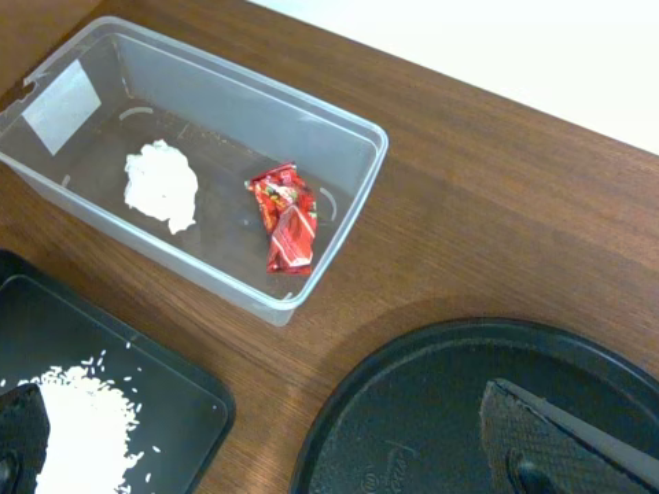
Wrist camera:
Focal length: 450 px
Input: Estimate how much forward motion is left before the fingertips come level with the red wrapper. In centimeters, please. Number only.
Output: 33.6
Input: how far ahead of the gripper tips is the shallow black tray at pixel (8, 324) along its axis
In centimeters, please. Number only.
Output: 25.8
Input: How far is the red wrapper displaced sideways from the gripper fingers, in centimeters? Number only. Use signs: + is right.
Output: 1.4
Input: how much left or right till im lined up with the shallow black tray at pixel (8, 324)
In centimeters, please. Number only. Use signs: + is right.
Output: -23.5
